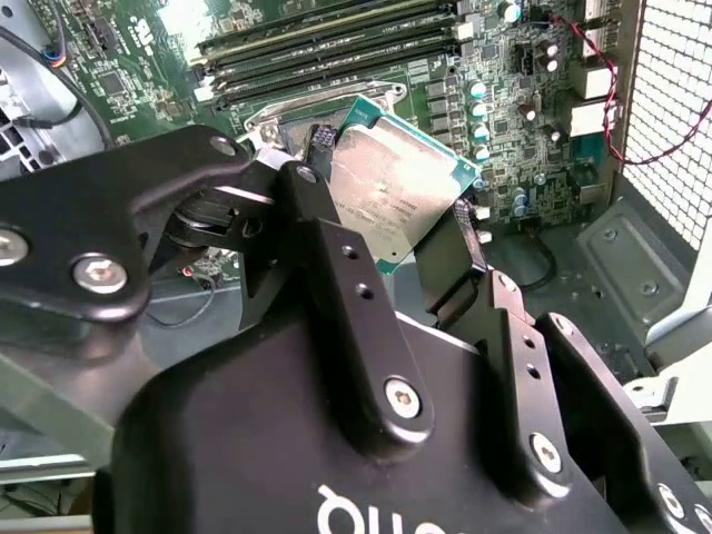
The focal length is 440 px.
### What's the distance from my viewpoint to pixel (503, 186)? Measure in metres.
Pixel (503, 186) sits about 0.295 metres away.

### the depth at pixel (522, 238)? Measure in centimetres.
Looks like 31.3 centimetres.

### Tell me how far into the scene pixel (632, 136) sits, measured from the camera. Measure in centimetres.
Close to 22.8 centimetres.

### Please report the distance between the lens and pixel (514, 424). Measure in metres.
Looks like 0.075 metres.

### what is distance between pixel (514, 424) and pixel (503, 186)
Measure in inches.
About 9.6 inches.

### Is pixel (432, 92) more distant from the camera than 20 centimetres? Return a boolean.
true

